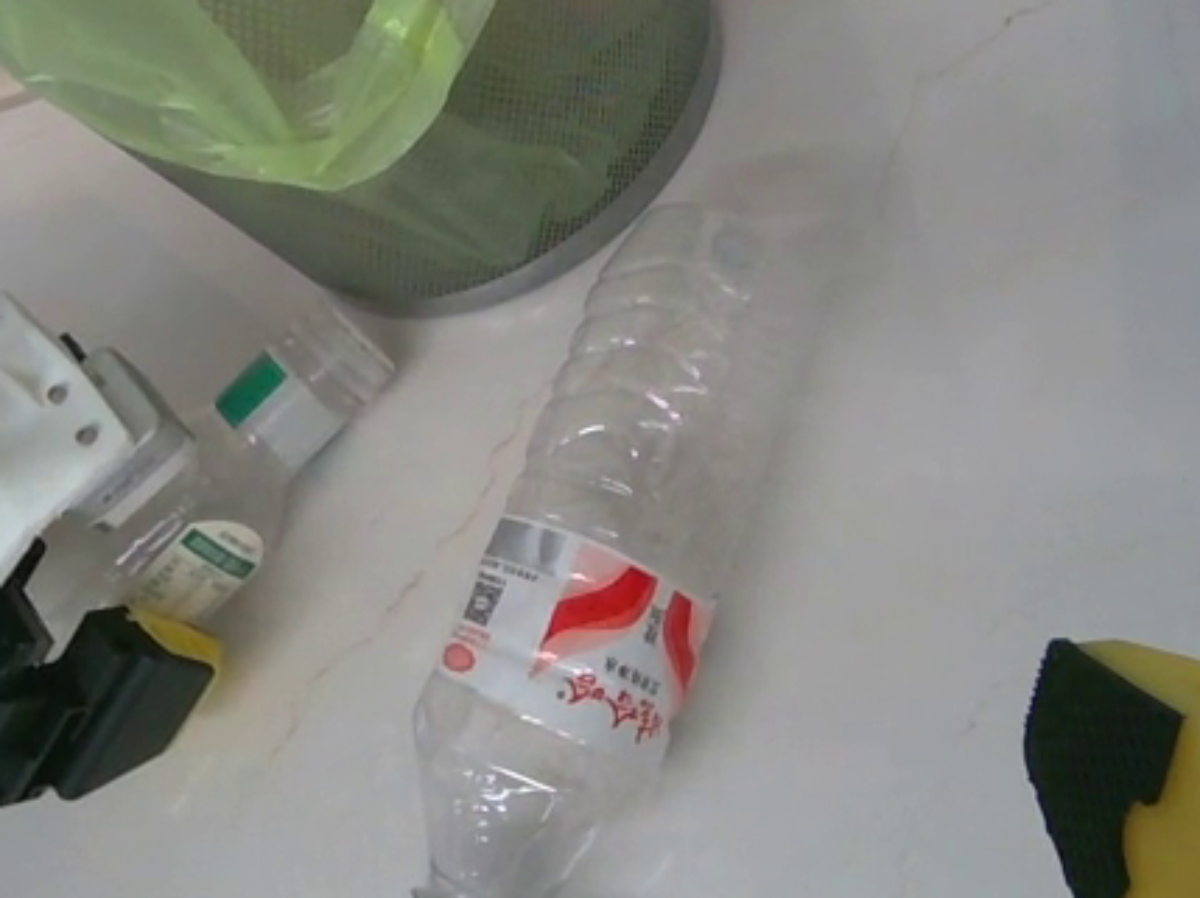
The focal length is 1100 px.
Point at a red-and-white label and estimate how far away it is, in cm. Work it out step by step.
Position in the image: (580, 639)
Edges: (471, 593), (690, 685)
Span in the image = √((690 - 471)² + (685 - 593)²) = 238 px
Physical span ≈ 6.3 cm
Distance = focal length × physical span / span in the image = 1100 × 6.3 / 238 = 29.1 cm
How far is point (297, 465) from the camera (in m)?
0.407
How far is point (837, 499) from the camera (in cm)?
32.5
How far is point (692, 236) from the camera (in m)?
0.331
